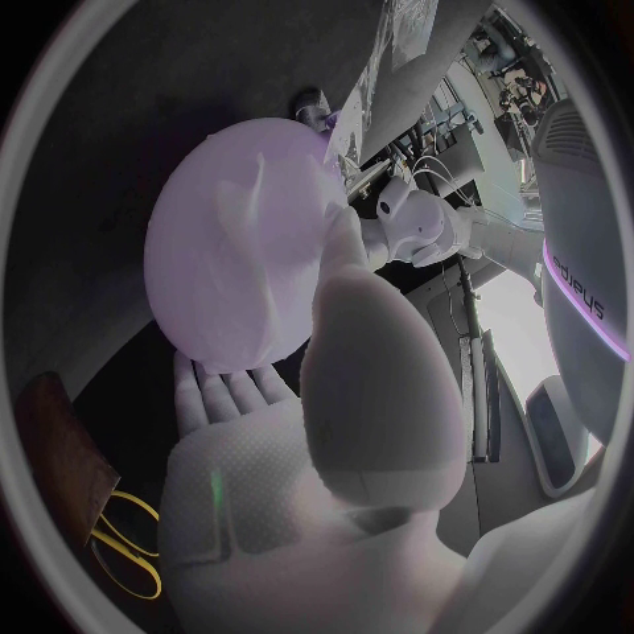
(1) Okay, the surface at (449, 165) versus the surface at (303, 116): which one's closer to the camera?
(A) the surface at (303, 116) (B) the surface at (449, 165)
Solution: (A)
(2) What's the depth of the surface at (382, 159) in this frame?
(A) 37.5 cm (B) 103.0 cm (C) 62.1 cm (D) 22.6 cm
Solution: (B)
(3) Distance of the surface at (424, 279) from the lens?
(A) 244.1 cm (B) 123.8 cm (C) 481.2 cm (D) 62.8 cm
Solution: (A)
